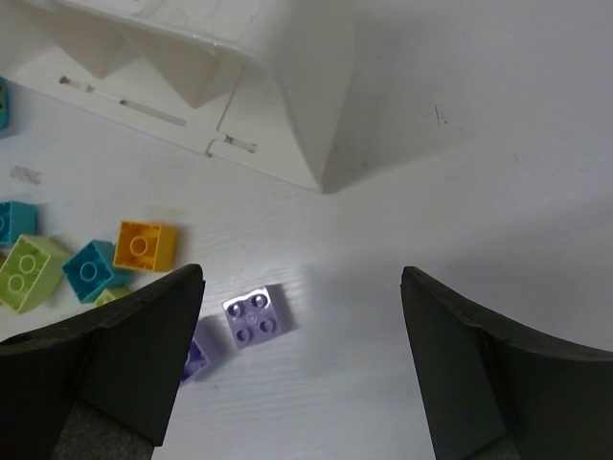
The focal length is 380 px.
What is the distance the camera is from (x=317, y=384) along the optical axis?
0.777 ft

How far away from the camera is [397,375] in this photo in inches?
9.01

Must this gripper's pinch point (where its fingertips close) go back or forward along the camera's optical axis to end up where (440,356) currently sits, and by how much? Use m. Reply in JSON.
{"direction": "back", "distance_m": 0.045}

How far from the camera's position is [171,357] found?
121 millimetres

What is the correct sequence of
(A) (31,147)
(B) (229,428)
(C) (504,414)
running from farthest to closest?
(A) (31,147) → (B) (229,428) → (C) (504,414)

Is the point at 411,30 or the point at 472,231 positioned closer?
the point at 472,231

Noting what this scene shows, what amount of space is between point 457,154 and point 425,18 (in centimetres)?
9.9

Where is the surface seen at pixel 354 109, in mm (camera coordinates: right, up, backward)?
(27, 80, -255)

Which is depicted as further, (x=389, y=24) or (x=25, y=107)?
(x=25, y=107)

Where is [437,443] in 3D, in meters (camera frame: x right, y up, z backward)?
(0.035, -0.062, -0.107)

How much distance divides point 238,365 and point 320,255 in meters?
0.091

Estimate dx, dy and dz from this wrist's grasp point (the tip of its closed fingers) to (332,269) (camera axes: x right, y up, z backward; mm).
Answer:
(17, -8, -95)

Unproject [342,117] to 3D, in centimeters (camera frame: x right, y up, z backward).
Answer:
(1.9, 7.5, -25.6)

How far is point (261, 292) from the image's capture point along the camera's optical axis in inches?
9.13

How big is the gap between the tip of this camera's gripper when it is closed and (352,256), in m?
0.099

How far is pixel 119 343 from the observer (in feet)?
0.291

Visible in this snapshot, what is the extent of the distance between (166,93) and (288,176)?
119mm

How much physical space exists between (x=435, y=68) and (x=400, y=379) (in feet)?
0.662

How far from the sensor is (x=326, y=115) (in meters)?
0.210

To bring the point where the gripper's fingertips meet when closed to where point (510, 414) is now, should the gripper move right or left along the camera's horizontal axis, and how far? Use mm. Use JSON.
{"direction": "right", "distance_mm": 41}

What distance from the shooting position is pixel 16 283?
266 mm

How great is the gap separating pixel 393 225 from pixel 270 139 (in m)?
0.104

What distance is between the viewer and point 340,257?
0.244 m

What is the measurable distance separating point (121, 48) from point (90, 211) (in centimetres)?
13.2

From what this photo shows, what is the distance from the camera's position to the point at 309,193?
254 millimetres

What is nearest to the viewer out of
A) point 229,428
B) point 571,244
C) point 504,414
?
point 504,414
